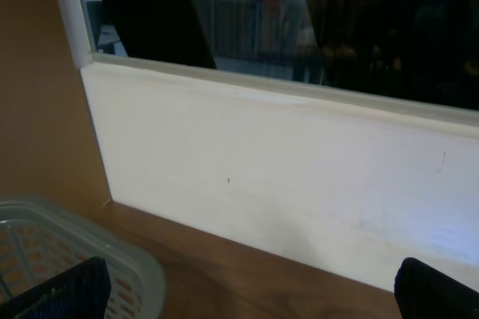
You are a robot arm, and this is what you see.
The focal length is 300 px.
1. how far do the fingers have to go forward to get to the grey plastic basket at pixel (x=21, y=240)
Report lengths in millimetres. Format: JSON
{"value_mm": 244}
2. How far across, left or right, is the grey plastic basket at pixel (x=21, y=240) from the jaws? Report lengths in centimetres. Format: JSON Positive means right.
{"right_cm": -30.6}
